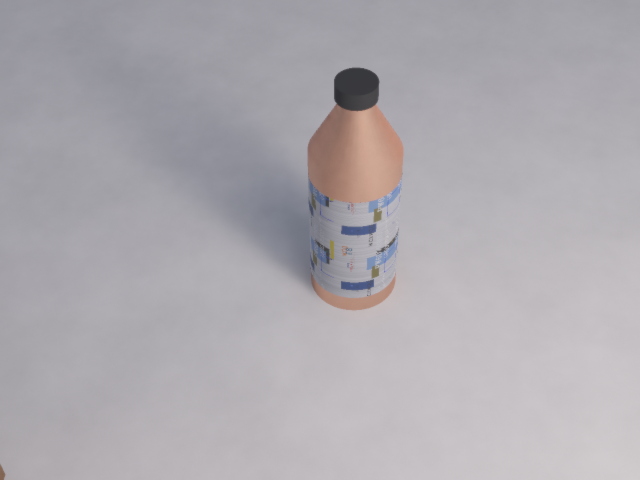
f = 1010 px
Which is further into the scene, pixel [182, 218] or the bottle at [354, 196]?
A: pixel [182, 218] B: the bottle at [354, 196]
A
Give the depth of pixel [376, 111] relative to the camera.
A: 67.7 cm B: 20.1 cm C: 36.9 cm
A
closer one? pixel [101, 448] / pixel [579, 85]
A: pixel [101, 448] B: pixel [579, 85]
A
What's the distance from my viewpoint to pixel [198, 286]?
A: 37.8 cm B: 80.2 cm
B
Find the distance between pixel [333, 199] and the camera.
A: 70.1 cm B: 142.9 cm
A
Camera-to-pixel [304, 162] range?
A: 90.1 cm B: 42.7 cm C: 190.0 cm D: 20.2 cm
A
I need the actual distance from the bottle at [354, 196] to pixel [333, 199], not the on-screen one. Use centimetres.
1.6 cm.
